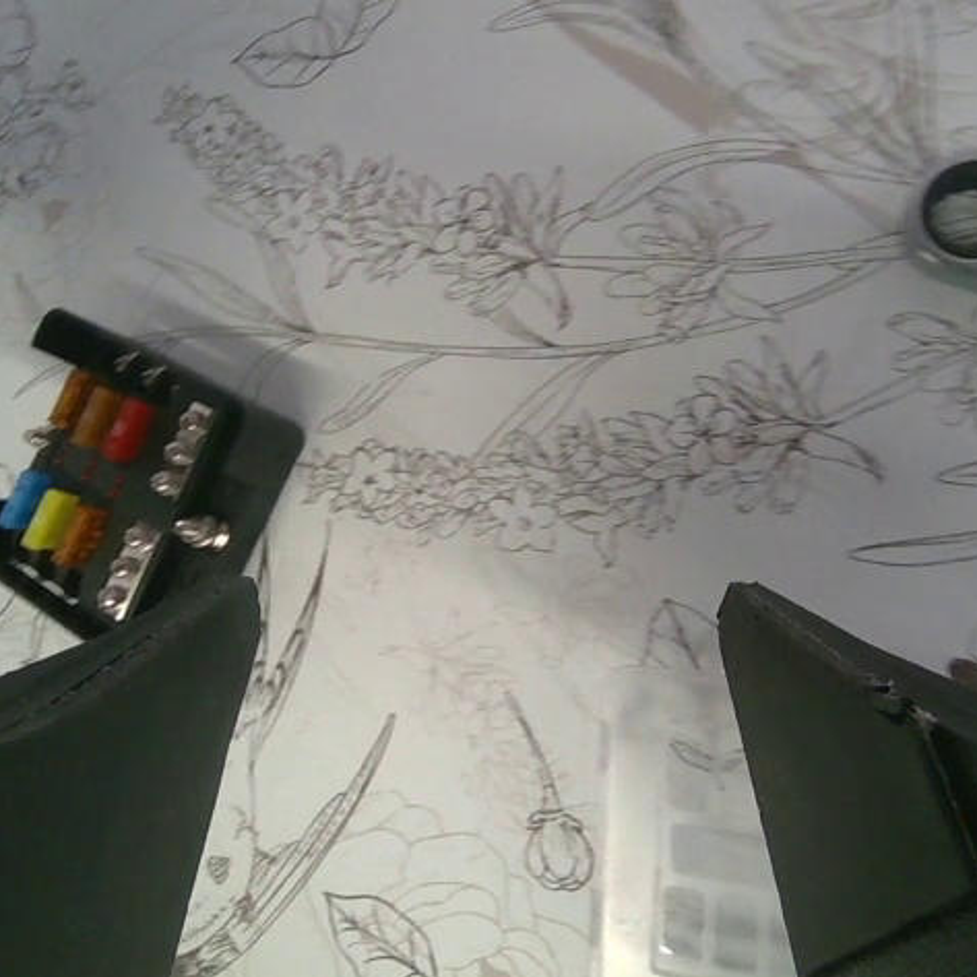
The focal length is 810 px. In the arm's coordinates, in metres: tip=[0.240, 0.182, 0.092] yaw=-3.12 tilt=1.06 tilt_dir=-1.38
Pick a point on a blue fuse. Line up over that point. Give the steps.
Blue fuse: pixel (19, 511)
Spot straight below the gripper: (568, 611)
Error right in the image ~ -0.167 m
Error up in the image ~ 0.032 m
Image right, in the arm's axes = (cos(yaw), sin(yaw)) = (cos(-3.12), sin(-3.12)) = (-1.000, -0.022)
Image up, in the arm's axes = (-sin(yaw), cos(yaw)) = (0.022, -1.000)
Move = error right * image right + error up * image up = -0.167 * (-1.000, -0.022) + 0.032 * (0.022, -1.000) = (0.168, -0.028) m
New position = tip + move = (0.240, 0.182) + (0.168, -0.028) = (0.408, 0.154) m
Distance to move = sqrt(0.168**2 + (-0.028)**2) = 0.170 m
Lined up before moving (within 0.02 m)? 0.170 >= 0.02, so no
